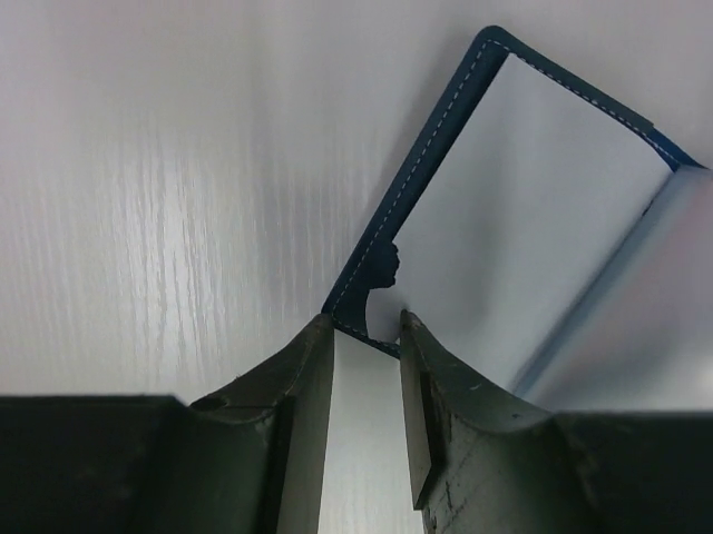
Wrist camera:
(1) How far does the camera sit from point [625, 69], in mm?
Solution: It's about 129 mm away.
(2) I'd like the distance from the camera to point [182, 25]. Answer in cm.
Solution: Estimated at 12.9 cm.
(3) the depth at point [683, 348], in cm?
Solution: 14.4 cm or so.
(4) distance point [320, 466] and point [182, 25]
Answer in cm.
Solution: They're about 13.2 cm apart.
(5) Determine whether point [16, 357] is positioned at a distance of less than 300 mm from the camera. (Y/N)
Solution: Y.
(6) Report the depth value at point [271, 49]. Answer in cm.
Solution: I'd estimate 13.0 cm.
